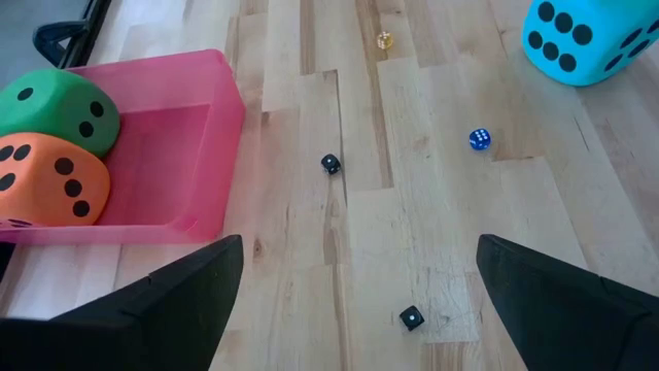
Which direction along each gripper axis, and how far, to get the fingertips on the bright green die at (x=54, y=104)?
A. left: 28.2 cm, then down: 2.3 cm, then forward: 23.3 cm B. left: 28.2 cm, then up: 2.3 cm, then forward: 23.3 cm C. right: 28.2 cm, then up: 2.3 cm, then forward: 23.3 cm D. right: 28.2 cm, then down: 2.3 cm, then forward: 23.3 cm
B. left: 28.2 cm, then up: 2.3 cm, then forward: 23.3 cm
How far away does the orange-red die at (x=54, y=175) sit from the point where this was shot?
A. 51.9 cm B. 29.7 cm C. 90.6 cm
B. 29.7 cm
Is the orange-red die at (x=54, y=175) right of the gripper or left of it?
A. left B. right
A. left
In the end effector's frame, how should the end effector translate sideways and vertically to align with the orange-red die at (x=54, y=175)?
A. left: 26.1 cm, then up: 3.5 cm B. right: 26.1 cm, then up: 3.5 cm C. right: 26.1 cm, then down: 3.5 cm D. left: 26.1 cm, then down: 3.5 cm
D. left: 26.1 cm, then down: 3.5 cm
